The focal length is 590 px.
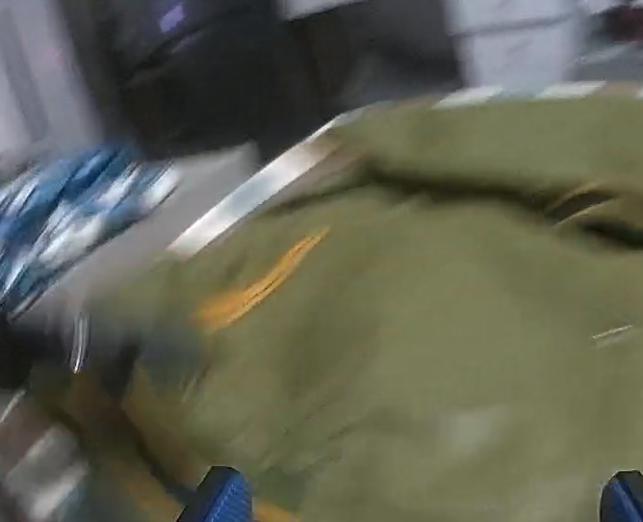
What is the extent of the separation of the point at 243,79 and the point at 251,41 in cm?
14.6

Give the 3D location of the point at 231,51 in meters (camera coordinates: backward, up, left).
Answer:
(-1.987, 0.730, 0.334)

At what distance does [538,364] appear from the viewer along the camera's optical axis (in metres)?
0.199

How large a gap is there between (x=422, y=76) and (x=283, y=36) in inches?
18.87

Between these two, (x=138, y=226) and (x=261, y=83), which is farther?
(x=261, y=83)

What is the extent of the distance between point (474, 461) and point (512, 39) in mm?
1591

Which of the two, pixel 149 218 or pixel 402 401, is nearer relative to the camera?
pixel 402 401

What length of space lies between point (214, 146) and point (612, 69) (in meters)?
1.484

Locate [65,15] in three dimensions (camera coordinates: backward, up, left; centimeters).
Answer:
(-231.9, 108.7, 117.0)

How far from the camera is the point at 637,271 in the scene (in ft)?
0.779

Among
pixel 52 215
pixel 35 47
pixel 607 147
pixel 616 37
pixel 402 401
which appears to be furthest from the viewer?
pixel 35 47

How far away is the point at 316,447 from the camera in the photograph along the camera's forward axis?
0.200m

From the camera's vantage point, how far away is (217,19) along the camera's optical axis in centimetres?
195.2

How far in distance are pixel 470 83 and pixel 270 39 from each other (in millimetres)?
685

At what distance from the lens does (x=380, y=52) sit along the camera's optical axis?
6.536 ft

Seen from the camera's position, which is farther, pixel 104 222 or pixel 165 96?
pixel 165 96

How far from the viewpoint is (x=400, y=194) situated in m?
0.416

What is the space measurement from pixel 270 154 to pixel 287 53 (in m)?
0.377

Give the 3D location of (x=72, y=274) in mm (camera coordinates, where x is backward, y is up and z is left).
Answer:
(-402, -6, 180)

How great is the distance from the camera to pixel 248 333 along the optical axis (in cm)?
28.2

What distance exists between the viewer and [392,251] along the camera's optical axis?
0.990 ft

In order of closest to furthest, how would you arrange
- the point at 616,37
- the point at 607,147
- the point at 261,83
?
the point at 607,147 → the point at 616,37 → the point at 261,83

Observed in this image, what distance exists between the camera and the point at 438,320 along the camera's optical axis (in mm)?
236
